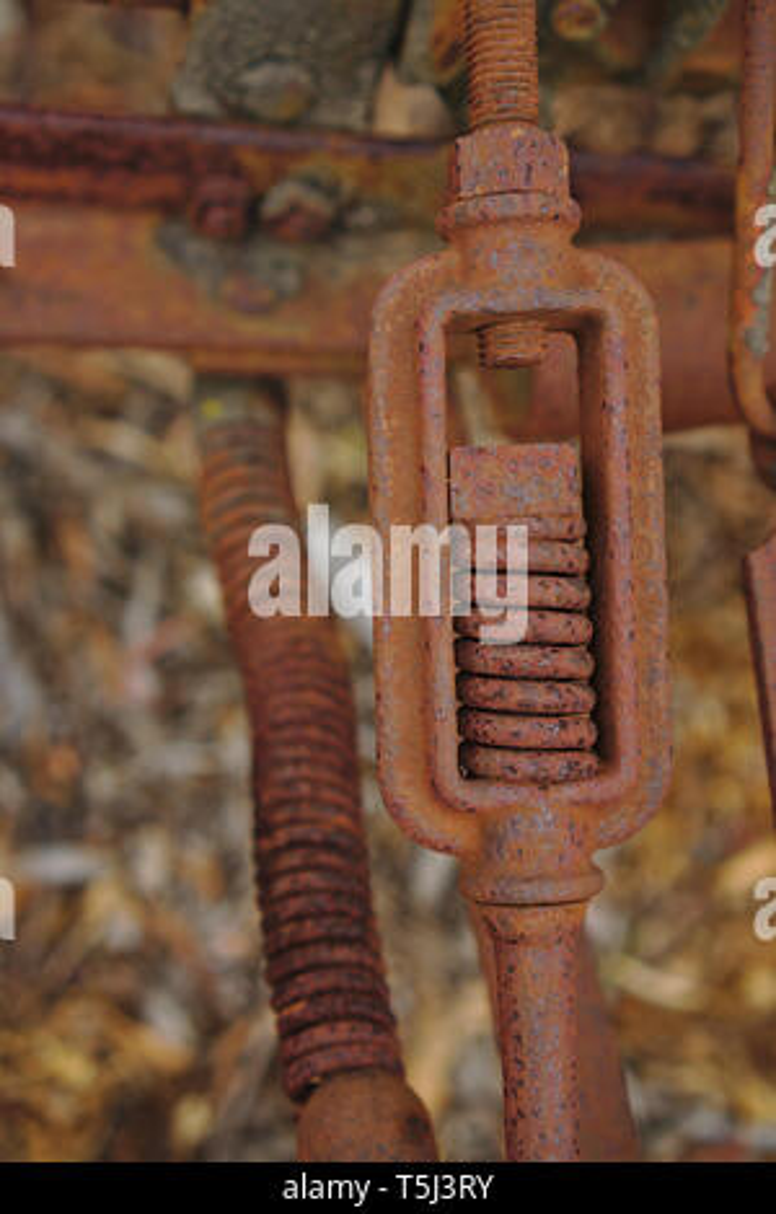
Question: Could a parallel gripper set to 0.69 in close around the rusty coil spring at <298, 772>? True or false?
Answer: false

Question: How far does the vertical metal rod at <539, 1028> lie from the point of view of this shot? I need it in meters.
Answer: The z-distance from the camera to the vertical metal rod at <539, 1028> is 0.414 m.

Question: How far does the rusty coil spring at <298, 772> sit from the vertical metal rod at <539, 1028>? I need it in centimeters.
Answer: The actual distance between the vertical metal rod at <539, 1028> and the rusty coil spring at <298, 772> is close to 13.5 cm.

